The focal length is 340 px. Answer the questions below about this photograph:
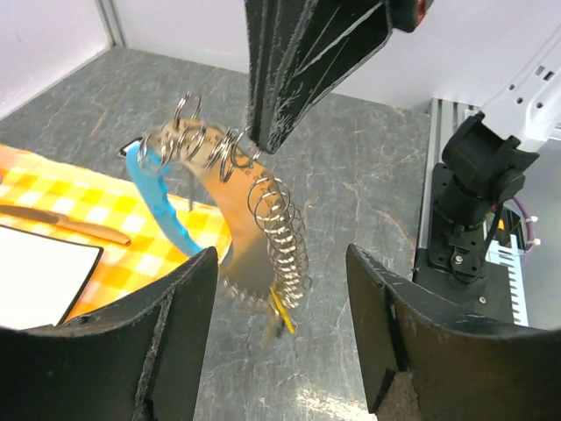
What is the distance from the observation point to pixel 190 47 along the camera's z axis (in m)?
0.764

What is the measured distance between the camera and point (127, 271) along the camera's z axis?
0.401 metres

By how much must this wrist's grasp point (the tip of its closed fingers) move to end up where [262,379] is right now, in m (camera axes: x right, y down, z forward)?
(-0.021, 0.148, 0.190)

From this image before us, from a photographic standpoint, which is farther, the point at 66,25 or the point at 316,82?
the point at 66,25

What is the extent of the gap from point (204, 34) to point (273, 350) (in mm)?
664

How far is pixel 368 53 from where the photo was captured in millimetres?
161

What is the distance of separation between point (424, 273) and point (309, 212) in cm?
16.7

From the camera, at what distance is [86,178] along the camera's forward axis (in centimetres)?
49.3

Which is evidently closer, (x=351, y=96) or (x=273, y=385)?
(x=273, y=385)

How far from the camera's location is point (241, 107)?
2.080ft

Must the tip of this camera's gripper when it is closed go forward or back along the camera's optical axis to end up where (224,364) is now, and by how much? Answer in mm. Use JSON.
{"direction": "forward", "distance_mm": 198}

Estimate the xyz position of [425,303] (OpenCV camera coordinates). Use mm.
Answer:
(36, 24, 89)

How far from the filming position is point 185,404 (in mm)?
103

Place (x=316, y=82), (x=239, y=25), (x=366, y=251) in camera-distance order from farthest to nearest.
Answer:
1. (x=239, y=25)
2. (x=366, y=251)
3. (x=316, y=82)

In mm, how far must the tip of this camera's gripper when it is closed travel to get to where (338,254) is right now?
299

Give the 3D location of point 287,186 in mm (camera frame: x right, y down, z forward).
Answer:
(4, -37, 510)

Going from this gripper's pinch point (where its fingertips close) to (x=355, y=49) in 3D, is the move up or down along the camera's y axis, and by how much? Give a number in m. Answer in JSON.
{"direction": "up", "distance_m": 0.095}

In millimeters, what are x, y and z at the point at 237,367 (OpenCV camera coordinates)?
(-49, 158, 345)

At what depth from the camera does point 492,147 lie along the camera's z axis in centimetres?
36.9

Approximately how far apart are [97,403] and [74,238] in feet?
1.432

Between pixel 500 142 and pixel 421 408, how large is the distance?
1.225ft

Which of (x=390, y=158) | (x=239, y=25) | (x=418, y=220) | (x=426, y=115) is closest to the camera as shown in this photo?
(x=418, y=220)

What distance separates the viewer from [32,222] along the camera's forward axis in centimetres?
44.0

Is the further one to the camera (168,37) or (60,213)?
(168,37)

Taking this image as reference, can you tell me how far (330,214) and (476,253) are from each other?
19.3 centimetres

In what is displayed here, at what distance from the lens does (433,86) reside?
668 mm

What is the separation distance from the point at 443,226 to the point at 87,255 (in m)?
0.448
